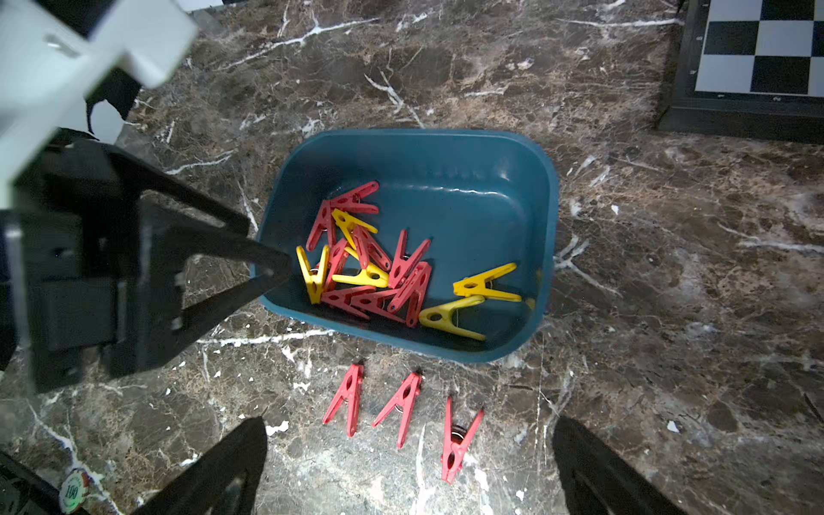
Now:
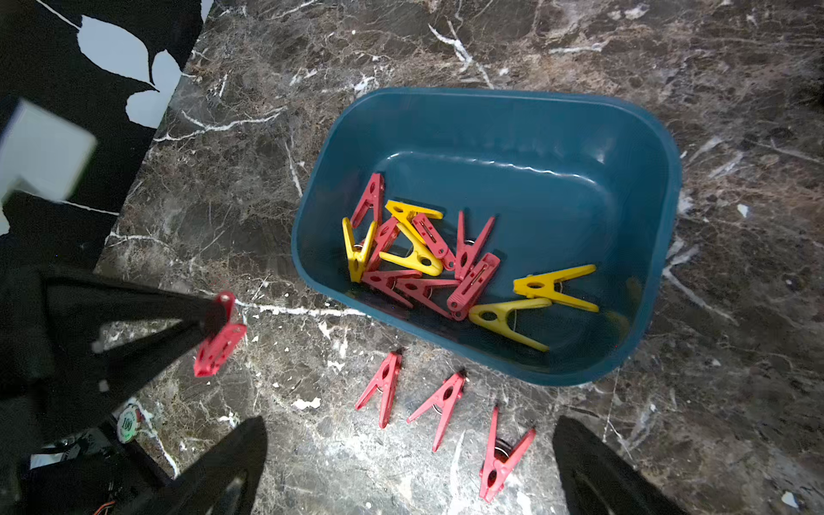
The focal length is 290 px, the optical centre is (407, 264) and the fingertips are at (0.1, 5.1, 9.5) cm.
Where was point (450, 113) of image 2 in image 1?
[386, 148]
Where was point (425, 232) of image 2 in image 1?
[373, 249]
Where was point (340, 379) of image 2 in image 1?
[307, 398]
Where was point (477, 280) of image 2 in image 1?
[421, 287]
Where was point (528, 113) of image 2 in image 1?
[449, 146]
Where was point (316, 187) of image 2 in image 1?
[270, 220]
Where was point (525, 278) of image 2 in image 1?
[462, 280]
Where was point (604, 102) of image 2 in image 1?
[504, 136]
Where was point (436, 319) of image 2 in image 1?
[392, 326]
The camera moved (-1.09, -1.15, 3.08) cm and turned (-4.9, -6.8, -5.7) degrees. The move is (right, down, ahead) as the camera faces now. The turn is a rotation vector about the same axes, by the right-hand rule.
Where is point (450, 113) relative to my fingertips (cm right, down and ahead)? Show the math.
Match in image 1: (386, 148)
Lens distortion: small, but non-square pixels can throw off triangulation
Estimated depth ~ 23.0 cm
Right of the camera ~ 3.4 cm
Down from the camera ~ -11.2 cm
Offset = (right, down, depth) - fingertips = (3.4, -11.2, 23.0) - (0.1, 5.1, 9.5) = (3.3, -16.3, 13.5) cm
Would the fingertips close on that exact spot? no
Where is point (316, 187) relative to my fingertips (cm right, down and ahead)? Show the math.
Match in image 1: (270, 220)
Lens distortion: small
Without the rotation = (270, 220) rotated by (4.9, 6.8, 5.7) degrees = (314, 185)
Shift in x = 314 - 316 = -2 px, too small to triangulate
Estimated depth ~ 24.9 cm
Right of the camera ~ -7.8 cm
Down from the camera ~ -6.2 cm
Offset = (right, down, depth) - fingertips = (-7.8, -6.2, 24.9) - (0.1, 5.1, 9.5) = (-7.9, -11.3, 15.4) cm
Would the fingertips close on that exact spot? no
